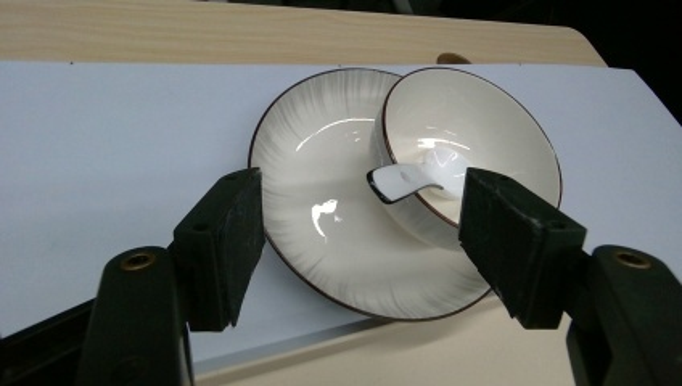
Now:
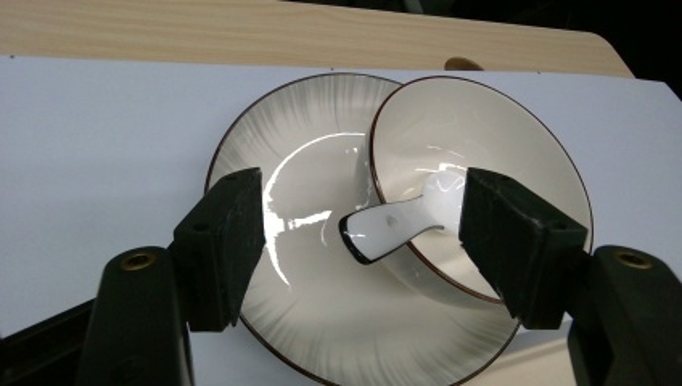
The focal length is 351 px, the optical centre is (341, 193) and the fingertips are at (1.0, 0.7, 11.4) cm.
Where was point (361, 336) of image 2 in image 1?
[378, 282]
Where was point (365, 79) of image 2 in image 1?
[371, 73]
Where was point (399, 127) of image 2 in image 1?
[403, 112]
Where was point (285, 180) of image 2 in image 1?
[307, 158]
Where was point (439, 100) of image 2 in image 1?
[435, 89]
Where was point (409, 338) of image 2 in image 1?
[417, 283]
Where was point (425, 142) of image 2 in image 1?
[425, 123]
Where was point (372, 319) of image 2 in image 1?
[386, 268]
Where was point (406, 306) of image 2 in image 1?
[413, 258]
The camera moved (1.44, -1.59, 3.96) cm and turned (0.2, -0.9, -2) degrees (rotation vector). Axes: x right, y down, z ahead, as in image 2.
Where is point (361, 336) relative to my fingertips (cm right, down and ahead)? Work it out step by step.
In image 1: (378, 282)
Lens distortion: small
Corrected for the turn = (378, 282) rotated by (-0.2, 0.9, 2) degrees = (380, 285)
Disparity in y = 285 − 336 = -51 px
Pixels from centre = 285 − 193 = 92 px
Depth = (focal length × move down − pixels from centre × move ahead) / disparity = (351 × (-1.59) − 92 × 3.96) / (-51) = (-558.09 − 364.32) / (-51) = -922.41 / (-51) = 18.1 cm
Right of the camera = (x − centre x) × depth / focal length = (361 − 341) × 18.1 / 351 = 1.0 cm
Down from the camera = (y − centre y) × depth / focal length = (336 − 193) × 18.1 / 351 = 7.4 cm
From the fingertips = (right, down, depth) − fingertips = (1.0, 7.4, 18.1) − (1.0, 0.7, 11.4) = (0.0, 6.7, 6.7) cm
If I closed now, would that point be between the fingertips? no
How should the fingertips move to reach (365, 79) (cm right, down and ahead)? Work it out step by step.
In image 1: (371, 73)
Lens distortion: small
Corrected for the turn = (371, 73) rotated by (-0.2, 0.9, 2) degrees = (381, 75)
Disparity in x = 381 − 365 = 16 px
Pixels from centre = 381 − 341 = 40 px
Depth = (focal length × move right − pixels from centre × move ahead) / disparity = (351 × 1.44 − 40 × 3.96) / 16 = (505.44 − 158.4) / 16 = 347.04 / 16 = 21.7 cm
Right of the camera = (x − centre x) × depth / focal length = (365 − 341) × 21.7 / 351 = 1.5 cm
Down from the camera = (y − centre y) × depth / focal length = (79 − 193) × 21.7 / 351 = -7.0 cm
From the fingertips = (right, down, depth) − fingertips = (1.5, -7.0, 21.7) − (1.0, 0.7, 11.4) = (0.5, -7.7, 10.3) cm
If I closed now, would that point be between the fingertips? no
